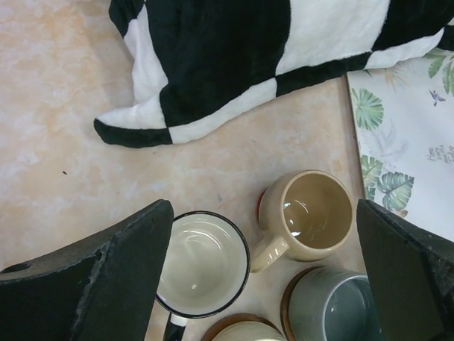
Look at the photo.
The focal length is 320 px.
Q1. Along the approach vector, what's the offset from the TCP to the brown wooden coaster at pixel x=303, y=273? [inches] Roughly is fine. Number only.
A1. 3

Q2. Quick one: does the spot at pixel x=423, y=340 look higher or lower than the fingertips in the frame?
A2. lower

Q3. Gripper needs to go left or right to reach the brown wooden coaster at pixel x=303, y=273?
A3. right

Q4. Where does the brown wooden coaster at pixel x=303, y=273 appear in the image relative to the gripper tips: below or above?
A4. below

